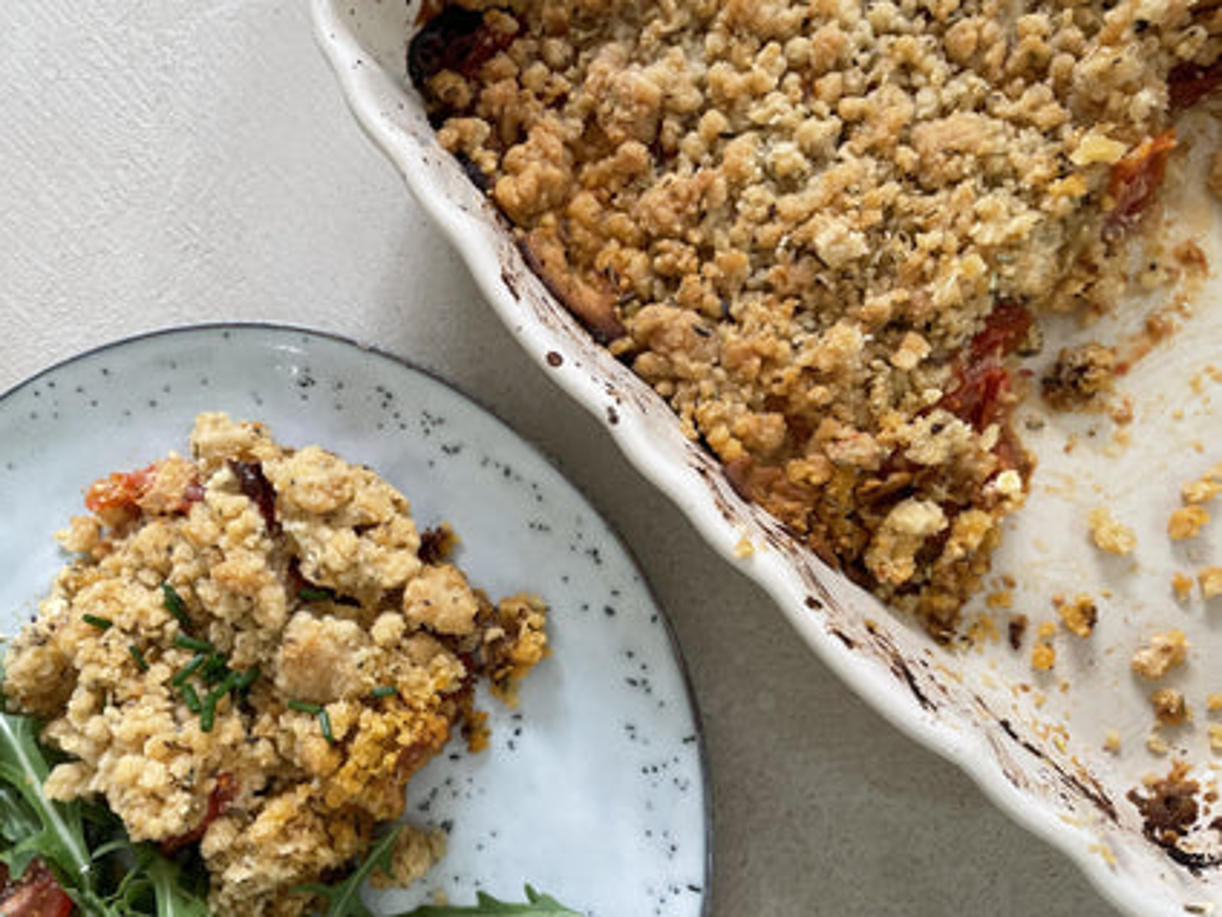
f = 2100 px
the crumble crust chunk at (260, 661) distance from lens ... 48.9 cm
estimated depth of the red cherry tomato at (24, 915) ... 50.8 cm
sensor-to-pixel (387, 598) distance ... 49.7 cm
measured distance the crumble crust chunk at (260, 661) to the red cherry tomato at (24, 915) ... 8.8 cm
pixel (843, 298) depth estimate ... 47.6 cm
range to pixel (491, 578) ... 51.8 cm
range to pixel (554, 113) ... 48.6 cm
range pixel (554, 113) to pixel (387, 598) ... 11.9 cm
